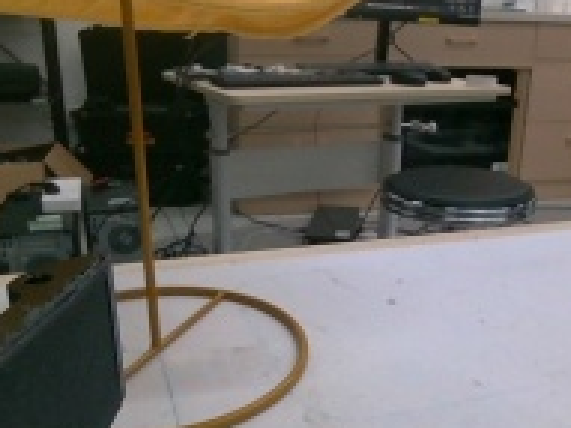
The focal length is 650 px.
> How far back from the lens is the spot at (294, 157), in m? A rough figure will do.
approximately 2.0m
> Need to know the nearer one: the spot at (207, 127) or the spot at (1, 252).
the spot at (1, 252)
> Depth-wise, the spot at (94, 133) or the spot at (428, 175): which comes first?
the spot at (428, 175)
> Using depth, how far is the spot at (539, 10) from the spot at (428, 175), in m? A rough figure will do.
approximately 1.7m
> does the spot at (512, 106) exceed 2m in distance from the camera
yes
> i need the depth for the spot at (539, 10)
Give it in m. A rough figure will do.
approximately 2.7m
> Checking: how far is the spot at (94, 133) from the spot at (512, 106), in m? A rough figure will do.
approximately 1.8m
